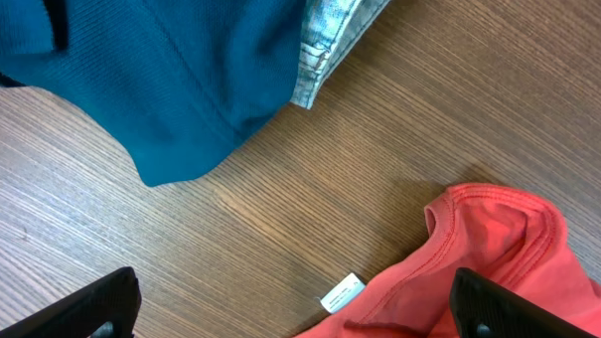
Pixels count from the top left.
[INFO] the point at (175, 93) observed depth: 5.3 in
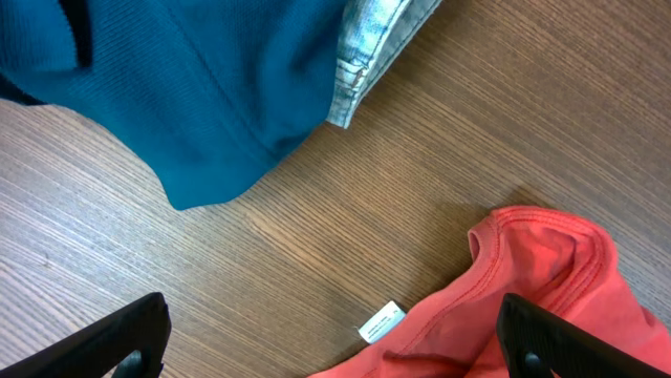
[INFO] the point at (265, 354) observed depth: 9.6 in
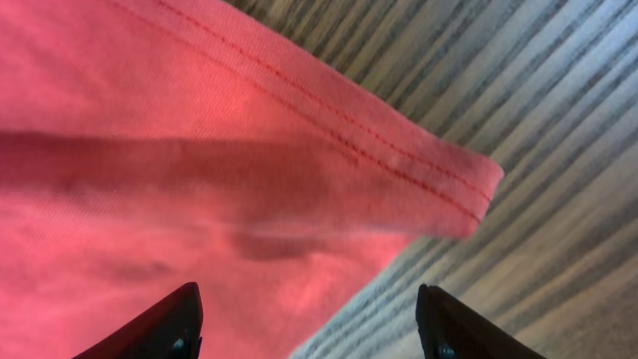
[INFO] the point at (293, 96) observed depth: 3.6 in
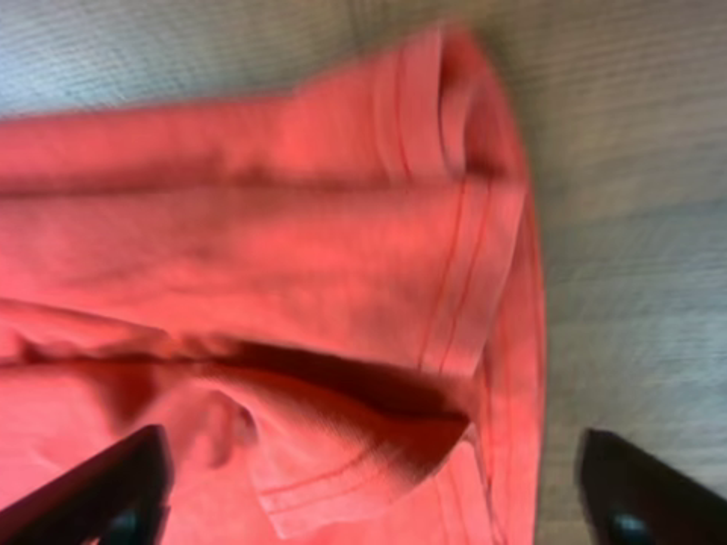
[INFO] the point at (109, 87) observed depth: 5.3 in
